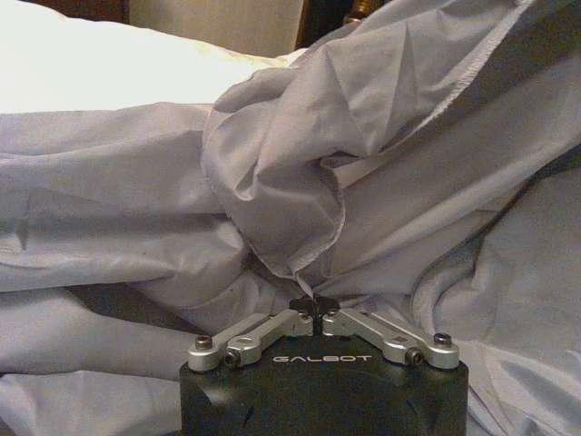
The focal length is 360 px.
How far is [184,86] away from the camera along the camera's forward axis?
67.6 cm

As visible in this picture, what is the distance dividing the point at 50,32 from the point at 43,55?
33.7cm

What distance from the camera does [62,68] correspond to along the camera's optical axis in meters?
0.61

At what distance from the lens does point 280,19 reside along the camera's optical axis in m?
3.47

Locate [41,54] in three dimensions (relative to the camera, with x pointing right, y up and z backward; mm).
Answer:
(-480, 321, -677)

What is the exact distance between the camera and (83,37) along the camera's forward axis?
944mm

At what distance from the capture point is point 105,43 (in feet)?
3.06

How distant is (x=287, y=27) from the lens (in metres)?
3.54

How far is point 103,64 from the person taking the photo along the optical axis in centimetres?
70.8

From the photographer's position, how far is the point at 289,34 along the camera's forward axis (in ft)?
11.78

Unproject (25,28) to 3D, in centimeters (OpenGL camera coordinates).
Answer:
(-65.5, 47.8, -87.3)

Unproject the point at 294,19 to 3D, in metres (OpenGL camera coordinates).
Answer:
(0.023, 2.020, -3.530)

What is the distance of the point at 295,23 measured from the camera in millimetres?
3551

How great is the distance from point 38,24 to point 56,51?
0.34 metres
